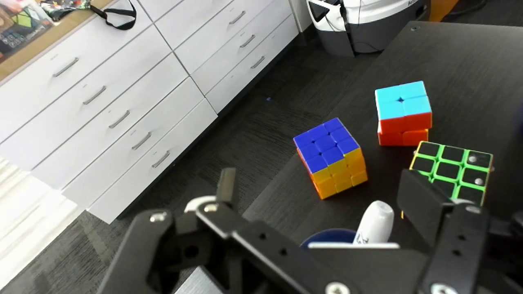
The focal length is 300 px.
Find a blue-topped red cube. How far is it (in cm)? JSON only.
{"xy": [329, 149], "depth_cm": 32.8}
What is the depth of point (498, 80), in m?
0.371
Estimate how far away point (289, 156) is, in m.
1.599
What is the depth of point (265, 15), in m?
1.862
